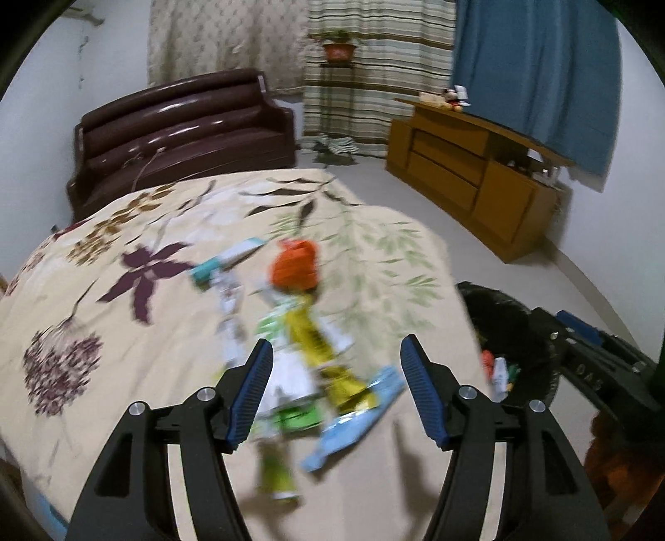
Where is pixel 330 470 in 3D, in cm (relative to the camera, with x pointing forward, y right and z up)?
(11.9, -0.3, -11.1)

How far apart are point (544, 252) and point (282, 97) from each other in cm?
268.9

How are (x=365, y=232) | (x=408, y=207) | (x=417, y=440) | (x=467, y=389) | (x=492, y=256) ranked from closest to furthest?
(x=467, y=389) → (x=417, y=440) → (x=365, y=232) → (x=492, y=256) → (x=408, y=207)

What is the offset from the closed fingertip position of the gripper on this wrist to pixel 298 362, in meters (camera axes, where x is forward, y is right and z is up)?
(0.018, -0.022, -0.015)

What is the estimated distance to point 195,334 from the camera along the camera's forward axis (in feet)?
0.597

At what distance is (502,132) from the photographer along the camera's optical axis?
3.080 ft

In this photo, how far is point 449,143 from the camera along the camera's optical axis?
4.343 feet

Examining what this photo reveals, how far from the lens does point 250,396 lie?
0.266ft

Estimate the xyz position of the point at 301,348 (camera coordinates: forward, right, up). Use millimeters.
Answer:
(157, -22, -43)

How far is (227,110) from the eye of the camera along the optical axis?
1.817 meters

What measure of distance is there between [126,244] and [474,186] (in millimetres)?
1579

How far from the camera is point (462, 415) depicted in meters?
0.066

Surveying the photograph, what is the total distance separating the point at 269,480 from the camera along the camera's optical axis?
0.367ft

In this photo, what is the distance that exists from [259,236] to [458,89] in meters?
1.856

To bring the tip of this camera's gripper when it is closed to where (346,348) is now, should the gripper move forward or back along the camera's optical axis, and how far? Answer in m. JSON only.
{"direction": "forward", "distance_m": 0.052}

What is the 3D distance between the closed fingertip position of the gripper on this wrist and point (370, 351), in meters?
0.059

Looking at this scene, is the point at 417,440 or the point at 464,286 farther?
the point at 464,286

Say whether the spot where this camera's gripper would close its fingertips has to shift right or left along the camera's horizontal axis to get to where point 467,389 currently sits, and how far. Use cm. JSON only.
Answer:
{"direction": "right", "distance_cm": 4.5}

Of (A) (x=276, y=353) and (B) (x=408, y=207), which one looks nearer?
(A) (x=276, y=353)

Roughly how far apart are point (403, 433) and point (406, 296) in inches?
4.61

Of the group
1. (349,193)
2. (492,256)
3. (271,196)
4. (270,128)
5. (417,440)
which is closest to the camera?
(417,440)

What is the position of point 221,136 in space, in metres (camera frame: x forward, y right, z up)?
(1.727, -0.952, 1.196)

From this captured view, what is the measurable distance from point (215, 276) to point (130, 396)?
13.0 cm

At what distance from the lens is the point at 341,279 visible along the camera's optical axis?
0.235m

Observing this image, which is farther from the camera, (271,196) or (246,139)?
(246,139)

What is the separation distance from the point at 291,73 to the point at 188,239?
2.569 m

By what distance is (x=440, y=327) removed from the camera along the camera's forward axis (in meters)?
0.196
